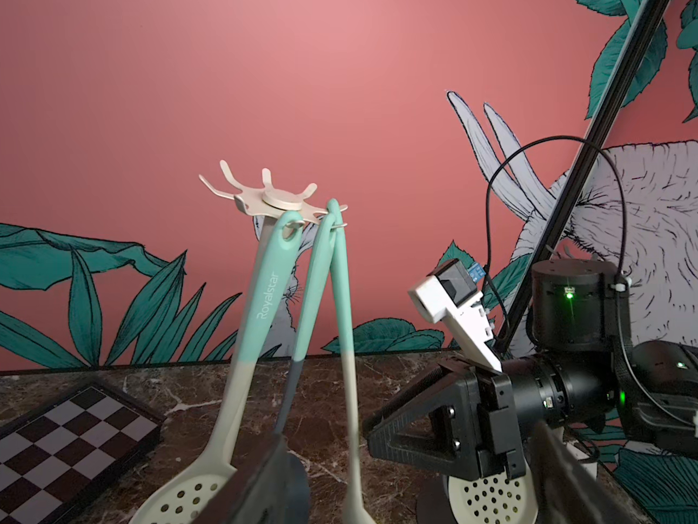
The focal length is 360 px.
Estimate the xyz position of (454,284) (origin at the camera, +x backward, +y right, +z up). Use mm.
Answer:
(-279, 85, -16)

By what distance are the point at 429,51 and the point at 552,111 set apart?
350mm

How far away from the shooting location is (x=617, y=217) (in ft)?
2.50

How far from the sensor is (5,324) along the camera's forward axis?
0.59m

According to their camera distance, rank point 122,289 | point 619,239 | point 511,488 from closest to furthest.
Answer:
point 511,488 → point 122,289 → point 619,239

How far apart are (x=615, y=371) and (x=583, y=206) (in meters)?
0.73

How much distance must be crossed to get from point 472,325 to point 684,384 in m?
0.15

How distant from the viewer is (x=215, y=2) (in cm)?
50.3

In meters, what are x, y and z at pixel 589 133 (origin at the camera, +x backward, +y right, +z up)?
(-0.811, 0.601, 0.302)

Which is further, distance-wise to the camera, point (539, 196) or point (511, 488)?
point (539, 196)

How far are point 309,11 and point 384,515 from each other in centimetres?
68.7

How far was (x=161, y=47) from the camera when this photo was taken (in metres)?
0.51

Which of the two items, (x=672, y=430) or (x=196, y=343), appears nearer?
(x=672, y=430)

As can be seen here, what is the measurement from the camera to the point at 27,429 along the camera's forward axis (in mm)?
490

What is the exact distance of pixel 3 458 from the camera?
0.46m

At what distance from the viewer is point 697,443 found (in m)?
0.22

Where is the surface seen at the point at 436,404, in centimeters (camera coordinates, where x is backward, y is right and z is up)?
(-26.2, 6.5, -9.7)

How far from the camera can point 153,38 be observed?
0.50 meters

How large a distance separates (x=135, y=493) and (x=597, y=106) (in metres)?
1.09

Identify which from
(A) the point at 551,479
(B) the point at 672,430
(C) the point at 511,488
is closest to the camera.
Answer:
(A) the point at 551,479

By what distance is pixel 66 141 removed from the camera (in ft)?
1.71

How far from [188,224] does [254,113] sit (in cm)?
19.3

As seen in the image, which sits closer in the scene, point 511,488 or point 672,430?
point 672,430
